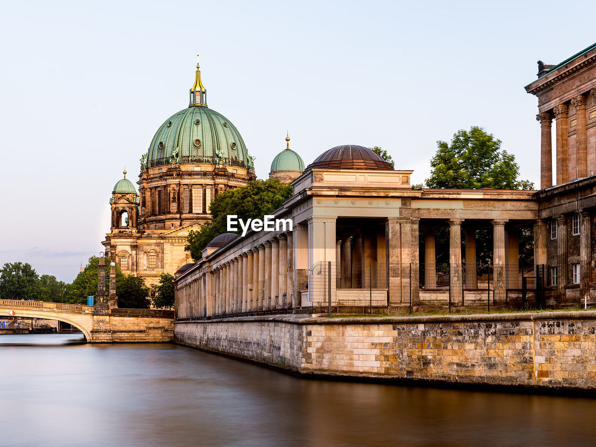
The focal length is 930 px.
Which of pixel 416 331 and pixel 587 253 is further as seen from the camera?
pixel 587 253

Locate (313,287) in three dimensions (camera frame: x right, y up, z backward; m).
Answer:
(0.67, -2.82, -40.90)

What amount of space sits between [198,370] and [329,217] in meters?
11.4

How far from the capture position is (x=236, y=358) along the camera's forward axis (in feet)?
185

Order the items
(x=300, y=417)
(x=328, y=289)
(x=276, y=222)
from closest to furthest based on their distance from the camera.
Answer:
(x=300, y=417), (x=328, y=289), (x=276, y=222)

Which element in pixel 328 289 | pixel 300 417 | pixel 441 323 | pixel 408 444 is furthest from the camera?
pixel 328 289

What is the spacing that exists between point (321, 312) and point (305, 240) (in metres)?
5.37

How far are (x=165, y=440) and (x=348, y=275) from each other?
31084 millimetres

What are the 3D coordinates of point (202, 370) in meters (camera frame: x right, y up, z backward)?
(-4.82, -7.46, -47.11)

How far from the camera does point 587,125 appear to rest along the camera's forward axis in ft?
174

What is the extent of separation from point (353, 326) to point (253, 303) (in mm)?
24764

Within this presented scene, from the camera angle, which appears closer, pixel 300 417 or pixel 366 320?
pixel 300 417

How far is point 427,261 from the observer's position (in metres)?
50.4

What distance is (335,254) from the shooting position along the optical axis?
137ft

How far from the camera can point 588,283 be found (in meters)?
41.5

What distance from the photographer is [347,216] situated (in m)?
42.2

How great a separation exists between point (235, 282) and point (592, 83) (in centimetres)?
2924

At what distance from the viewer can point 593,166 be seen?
51.6m

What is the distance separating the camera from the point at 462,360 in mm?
31470

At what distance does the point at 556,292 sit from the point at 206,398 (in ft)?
64.8

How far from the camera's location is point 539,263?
45.9 m

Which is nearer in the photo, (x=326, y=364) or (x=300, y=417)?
(x=300, y=417)

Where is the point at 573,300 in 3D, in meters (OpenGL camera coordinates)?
(12.77, -3.55, -42.82)
